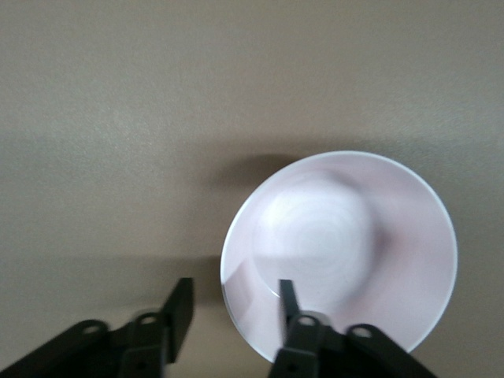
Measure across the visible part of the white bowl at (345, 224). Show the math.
Physical size ≈ 12.1 cm
Opposite edges: (222, 261), (455, 245)
Size in pixels = √((455 − 222)² + (261 − 245)²) = 234 px
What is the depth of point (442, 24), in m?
0.185
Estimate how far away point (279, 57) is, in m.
0.181
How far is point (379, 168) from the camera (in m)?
0.158
